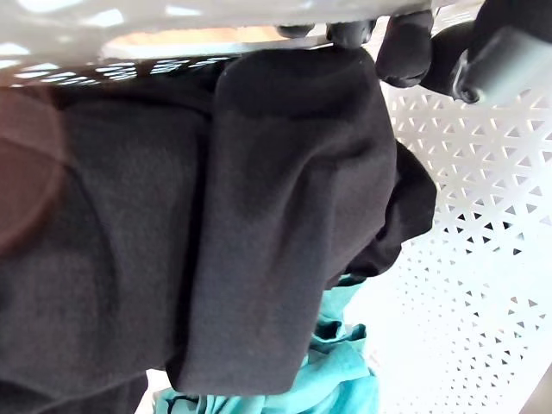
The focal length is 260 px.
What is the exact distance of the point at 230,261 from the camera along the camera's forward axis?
0.068 meters

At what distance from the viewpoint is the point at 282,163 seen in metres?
0.069

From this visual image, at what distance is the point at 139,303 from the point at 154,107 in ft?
0.159

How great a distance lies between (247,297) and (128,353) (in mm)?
31

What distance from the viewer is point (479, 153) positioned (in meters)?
0.144

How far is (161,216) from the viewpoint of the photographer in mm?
63

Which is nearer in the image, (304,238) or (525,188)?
(304,238)

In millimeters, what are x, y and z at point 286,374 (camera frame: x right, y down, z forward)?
(1, 51, 83)

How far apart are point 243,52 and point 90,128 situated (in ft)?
0.136

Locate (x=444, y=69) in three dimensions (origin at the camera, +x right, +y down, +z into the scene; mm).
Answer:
(42, -38, 68)

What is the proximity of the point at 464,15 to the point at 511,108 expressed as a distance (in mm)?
75

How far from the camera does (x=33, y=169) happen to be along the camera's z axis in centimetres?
5.5

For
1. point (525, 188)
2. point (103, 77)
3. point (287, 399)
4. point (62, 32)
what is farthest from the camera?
point (287, 399)

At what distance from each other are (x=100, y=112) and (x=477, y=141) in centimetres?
17.3

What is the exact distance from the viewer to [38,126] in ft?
0.182

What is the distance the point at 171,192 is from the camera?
0.064 metres

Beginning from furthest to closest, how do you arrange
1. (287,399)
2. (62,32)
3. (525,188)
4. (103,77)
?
(287,399), (525,188), (103,77), (62,32)

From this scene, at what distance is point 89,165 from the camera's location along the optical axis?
0.057 meters

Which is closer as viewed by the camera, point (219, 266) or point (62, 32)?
point (62, 32)

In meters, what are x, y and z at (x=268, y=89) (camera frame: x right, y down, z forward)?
(-0.004, -0.034, 0.070)

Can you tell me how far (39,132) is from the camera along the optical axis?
0.056 metres

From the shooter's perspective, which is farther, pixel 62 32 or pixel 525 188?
pixel 525 188

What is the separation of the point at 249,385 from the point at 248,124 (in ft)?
0.252
